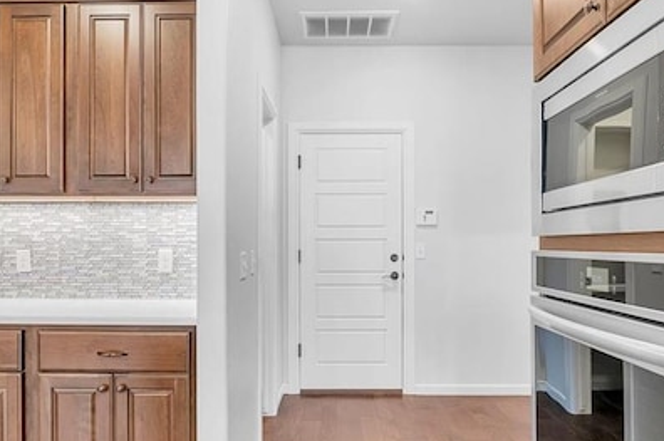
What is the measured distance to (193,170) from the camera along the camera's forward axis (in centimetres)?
251

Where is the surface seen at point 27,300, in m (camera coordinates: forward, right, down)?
(2.78, -1.49, 0.40)

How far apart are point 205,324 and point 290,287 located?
2163 millimetres

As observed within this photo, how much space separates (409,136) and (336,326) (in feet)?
5.09

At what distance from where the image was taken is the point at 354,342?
4.34 metres

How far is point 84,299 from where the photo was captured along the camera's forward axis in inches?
111

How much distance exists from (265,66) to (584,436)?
9.29 feet

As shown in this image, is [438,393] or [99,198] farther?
[438,393]

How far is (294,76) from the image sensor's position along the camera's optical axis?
4.42 metres

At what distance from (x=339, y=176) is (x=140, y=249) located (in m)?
1.90

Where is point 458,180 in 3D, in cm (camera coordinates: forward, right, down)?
(439, 97, -30)

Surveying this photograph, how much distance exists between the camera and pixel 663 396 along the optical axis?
1.06 m

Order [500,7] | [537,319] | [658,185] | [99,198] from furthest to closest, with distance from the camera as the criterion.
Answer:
1. [500,7]
2. [99,198]
3. [537,319]
4. [658,185]

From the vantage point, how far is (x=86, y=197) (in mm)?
2567

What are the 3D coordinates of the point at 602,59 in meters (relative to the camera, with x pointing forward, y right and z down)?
(1.29, 0.60, -0.35)

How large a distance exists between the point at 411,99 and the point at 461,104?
1.27 ft

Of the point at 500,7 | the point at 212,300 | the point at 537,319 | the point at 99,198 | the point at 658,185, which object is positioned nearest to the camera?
the point at 658,185

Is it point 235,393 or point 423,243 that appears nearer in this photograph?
point 235,393

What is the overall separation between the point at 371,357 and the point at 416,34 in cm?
242

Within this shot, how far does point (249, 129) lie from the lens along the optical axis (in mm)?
2795

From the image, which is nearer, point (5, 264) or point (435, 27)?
point (5, 264)

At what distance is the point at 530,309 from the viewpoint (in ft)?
5.49

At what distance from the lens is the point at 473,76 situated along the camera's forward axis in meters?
4.42
